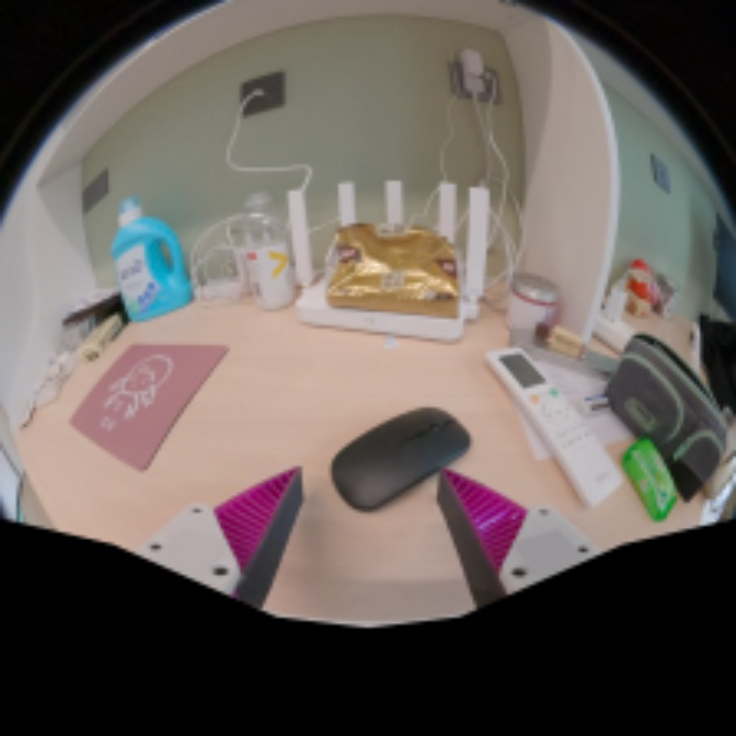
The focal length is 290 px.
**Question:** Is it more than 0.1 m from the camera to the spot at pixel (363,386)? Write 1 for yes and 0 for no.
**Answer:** 1

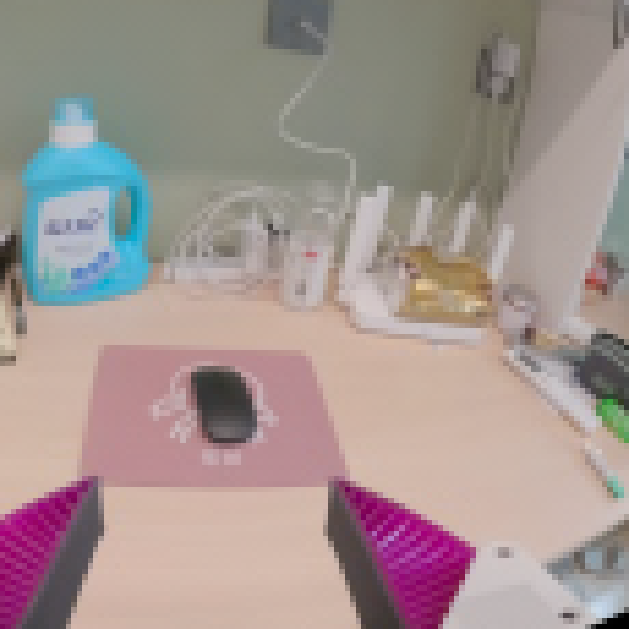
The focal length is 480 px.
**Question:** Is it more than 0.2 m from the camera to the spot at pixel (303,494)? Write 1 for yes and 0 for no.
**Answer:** 1

